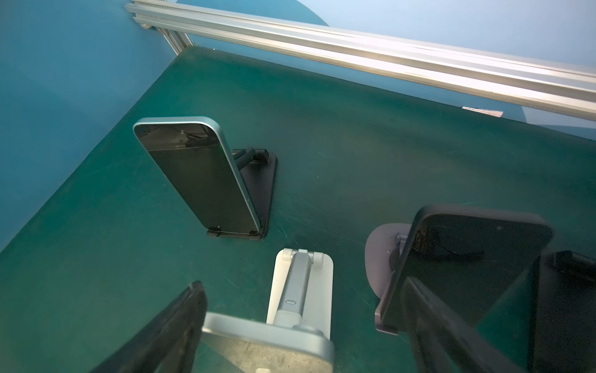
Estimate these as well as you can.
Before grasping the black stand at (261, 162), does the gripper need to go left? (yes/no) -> yes
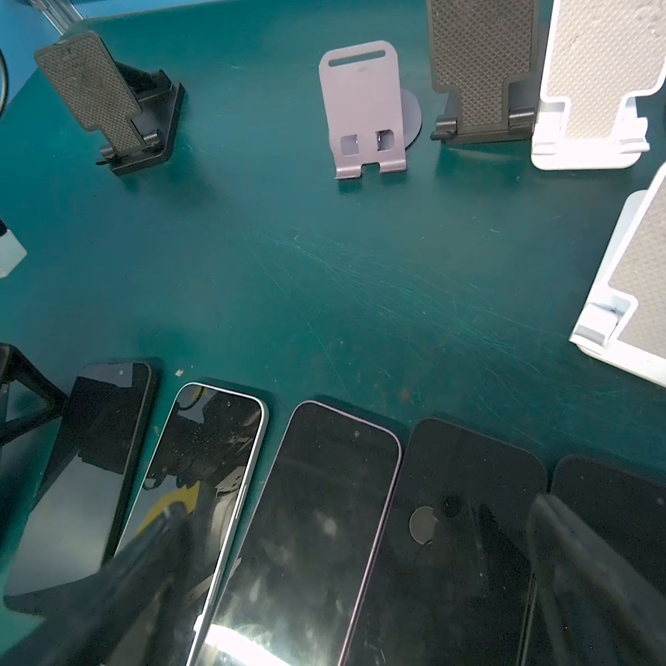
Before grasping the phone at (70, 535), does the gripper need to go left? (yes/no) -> yes
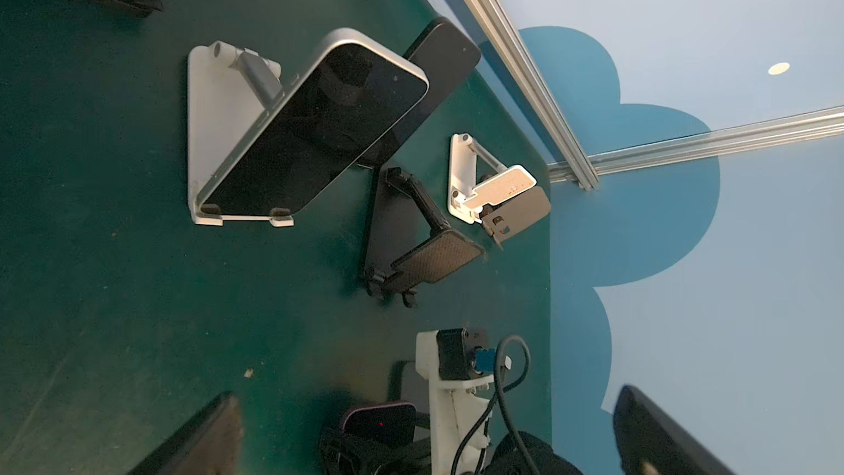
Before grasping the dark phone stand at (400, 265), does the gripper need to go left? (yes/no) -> yes
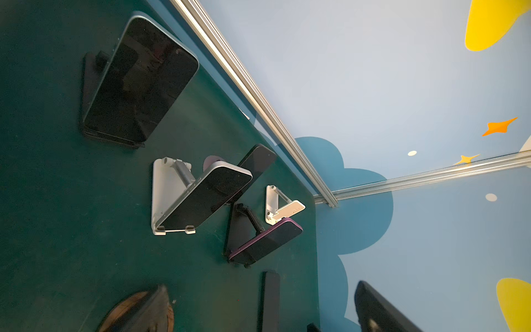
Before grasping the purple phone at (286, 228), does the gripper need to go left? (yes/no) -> no
